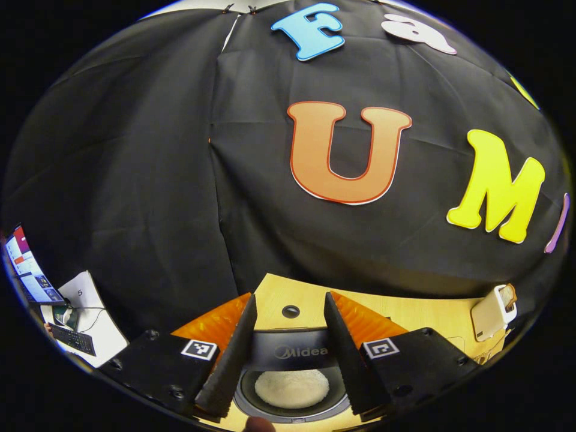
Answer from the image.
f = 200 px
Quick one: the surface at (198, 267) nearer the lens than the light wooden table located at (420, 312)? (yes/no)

No.

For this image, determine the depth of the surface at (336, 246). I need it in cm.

The camera is 50 cm from the surface at (336, 246).

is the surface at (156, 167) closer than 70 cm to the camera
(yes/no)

Yes.

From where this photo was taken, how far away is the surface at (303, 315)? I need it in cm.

Roughly 47 cm from the viewpoint.

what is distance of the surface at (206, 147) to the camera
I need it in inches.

About 23 in from the camera.

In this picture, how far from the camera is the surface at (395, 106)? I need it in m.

The camera is 0.33 m from the surface at (395, 106).

